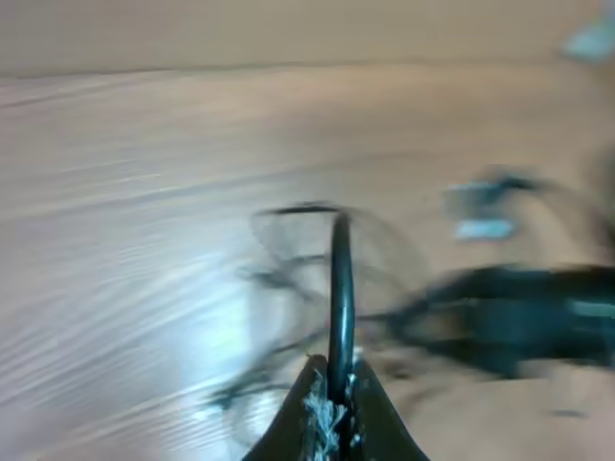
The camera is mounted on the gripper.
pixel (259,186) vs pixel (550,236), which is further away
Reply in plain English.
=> Comparing pixel (259,186) with pixel (550,236), the object at greater depth is pixel (550,236).
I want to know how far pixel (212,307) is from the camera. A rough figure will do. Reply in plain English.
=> The range from the camera to pixel (212,307) is 452 mm.
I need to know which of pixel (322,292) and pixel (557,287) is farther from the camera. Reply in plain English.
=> Of pixel (322,292) and pixel (557,287), the one sitting further away is pixel (322,292).
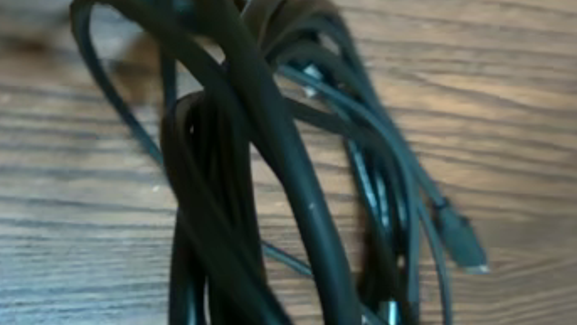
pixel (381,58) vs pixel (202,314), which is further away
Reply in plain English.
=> Comparing pixel (381,58) with pixel (202,314), the object at greater depth is pixel (381,58).
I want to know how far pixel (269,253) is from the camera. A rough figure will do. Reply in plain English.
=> The range from the camera to pixel (269,253) is 183 mm.
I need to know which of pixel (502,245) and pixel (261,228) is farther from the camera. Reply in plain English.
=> Of pixel (502,245) and pixel (261,228), the one sitting further away is pixel (502,245).
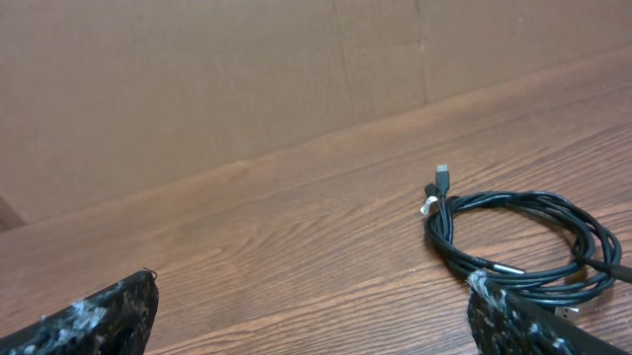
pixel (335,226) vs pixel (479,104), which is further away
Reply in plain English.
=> Comparing pixel (335,226) with pixel (479,104), the object at greater depth is pixel (479,104).
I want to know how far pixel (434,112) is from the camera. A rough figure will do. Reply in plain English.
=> The range from the camera to pixel (434,112) is 589 mm.
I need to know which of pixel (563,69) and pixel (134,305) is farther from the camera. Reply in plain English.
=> Of pixel (563,69) and pixel (134,305), the one sitting further away is pixel (563,69).
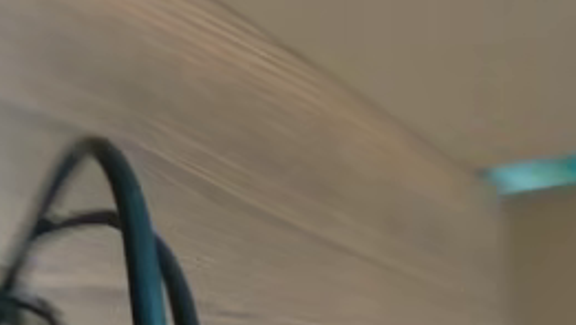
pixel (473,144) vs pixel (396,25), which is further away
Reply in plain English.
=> Comparing pixel (473,144) with pixel (396,25), the object at greater depth is pixel (473,144).
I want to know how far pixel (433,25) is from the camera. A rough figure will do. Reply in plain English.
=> The range from the camera to pixel (433,25) is 668 mm.
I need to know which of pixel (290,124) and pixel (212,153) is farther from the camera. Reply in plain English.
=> Of pixel (290,124) and pixel (212,153), the one sitting further away is pixel (290,124).
